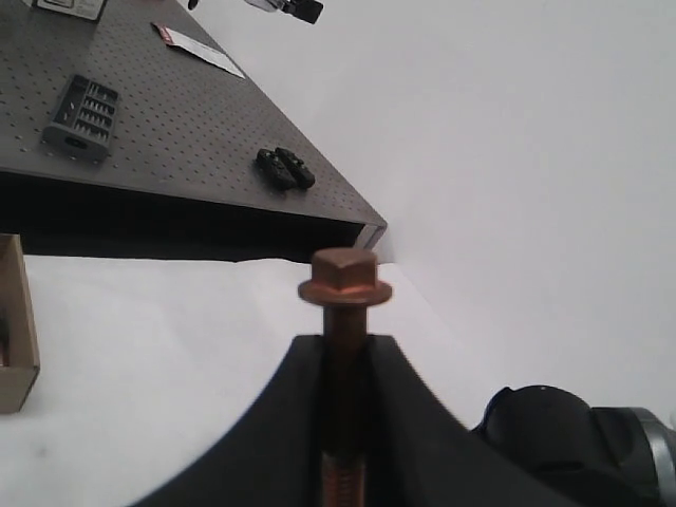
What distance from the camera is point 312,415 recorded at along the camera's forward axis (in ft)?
0.282

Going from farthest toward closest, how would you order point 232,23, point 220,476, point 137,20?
point 232,23 > point 137,20 > point 220,476

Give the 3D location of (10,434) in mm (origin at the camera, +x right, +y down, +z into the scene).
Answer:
(-235, 145, 375)

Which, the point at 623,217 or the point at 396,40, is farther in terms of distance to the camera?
the point at 396,40

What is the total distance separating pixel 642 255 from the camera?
0.719m

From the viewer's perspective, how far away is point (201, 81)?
108.5cm

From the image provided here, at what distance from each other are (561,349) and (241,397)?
0.506 meters

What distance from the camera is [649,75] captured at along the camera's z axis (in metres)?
0.721

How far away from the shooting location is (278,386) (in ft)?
0.300

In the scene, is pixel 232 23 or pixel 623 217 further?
pixel 232 23

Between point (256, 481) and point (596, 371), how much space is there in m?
0.803

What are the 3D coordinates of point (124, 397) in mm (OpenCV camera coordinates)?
(-184, 142, 450)

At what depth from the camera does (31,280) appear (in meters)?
0.498

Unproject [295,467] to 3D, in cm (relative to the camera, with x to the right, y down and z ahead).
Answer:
(-0.6, 3.1, 6.9)

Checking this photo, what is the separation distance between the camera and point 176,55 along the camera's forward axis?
44.93 inches

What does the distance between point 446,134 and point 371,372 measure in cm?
88.5

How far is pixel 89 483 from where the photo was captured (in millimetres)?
378

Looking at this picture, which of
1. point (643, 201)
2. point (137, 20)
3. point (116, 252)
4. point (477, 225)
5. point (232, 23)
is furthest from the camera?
point (232, 23)

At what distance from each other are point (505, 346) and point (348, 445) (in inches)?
31.35

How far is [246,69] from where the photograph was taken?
1360 mm

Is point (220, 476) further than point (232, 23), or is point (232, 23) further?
point (232, 23)

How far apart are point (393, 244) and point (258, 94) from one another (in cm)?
52.0

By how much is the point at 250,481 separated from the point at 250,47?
139.5cm
